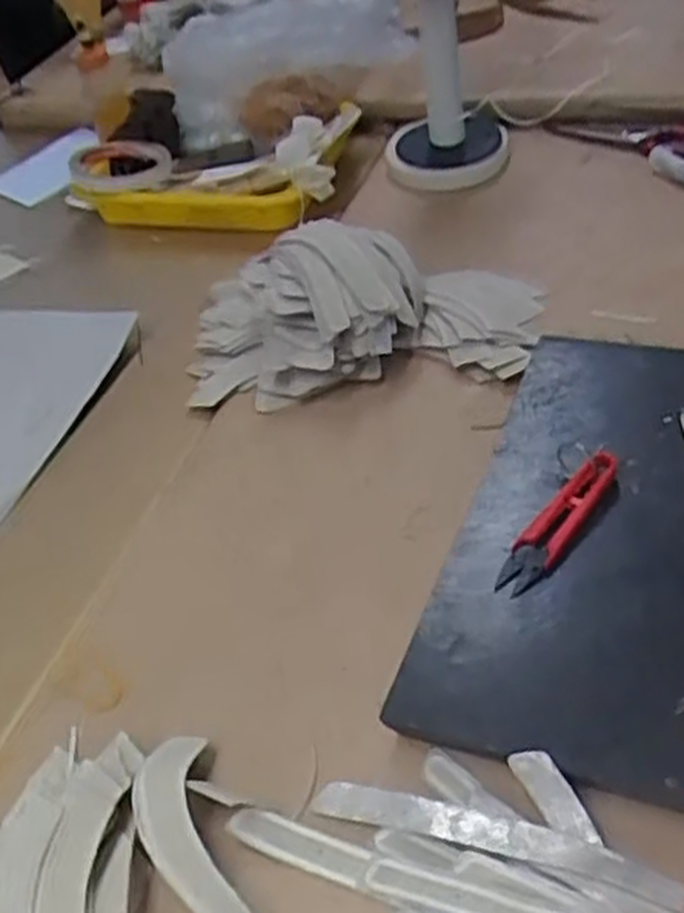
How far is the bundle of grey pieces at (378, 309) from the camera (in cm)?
70.8
